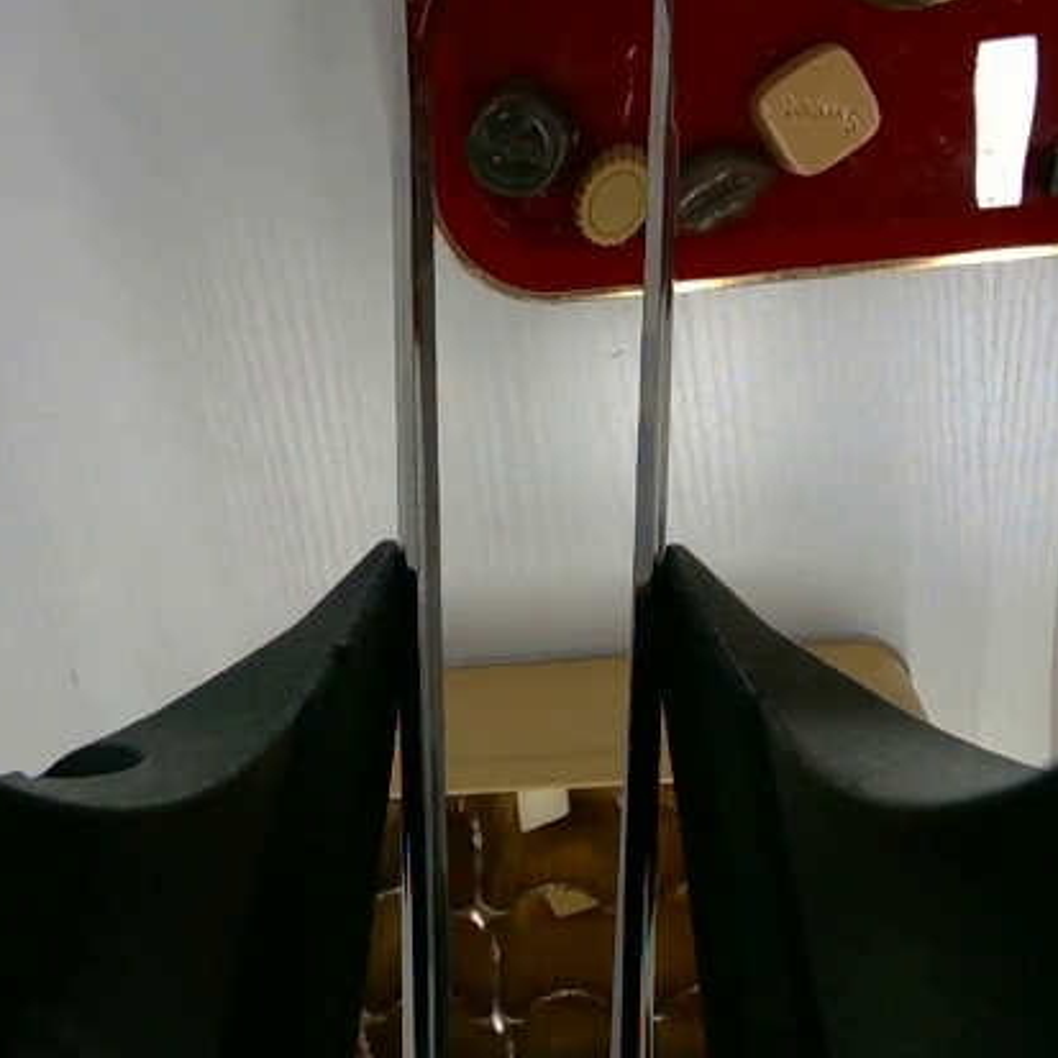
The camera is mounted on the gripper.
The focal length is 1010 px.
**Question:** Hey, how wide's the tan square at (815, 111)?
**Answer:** 2.6 centimetres

